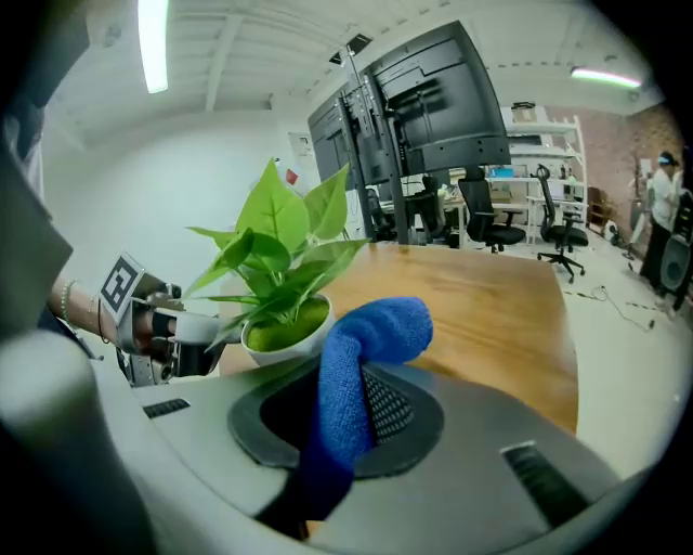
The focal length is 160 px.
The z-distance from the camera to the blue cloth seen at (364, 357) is 0.099 meters.
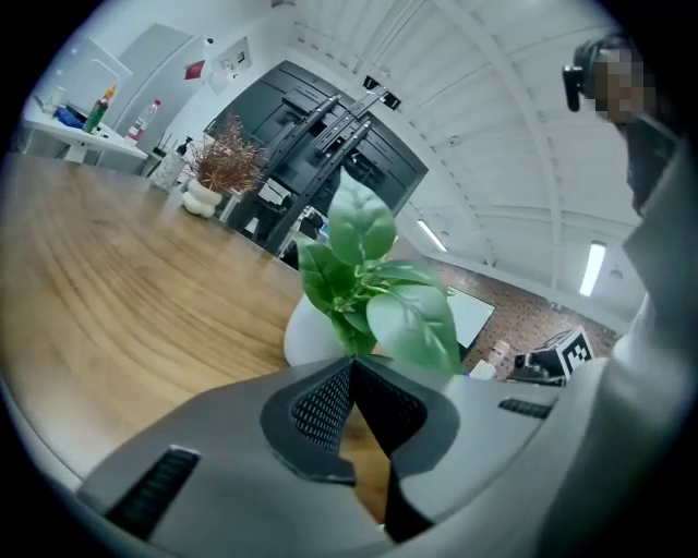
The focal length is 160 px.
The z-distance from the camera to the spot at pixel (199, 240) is 0.266 meters.
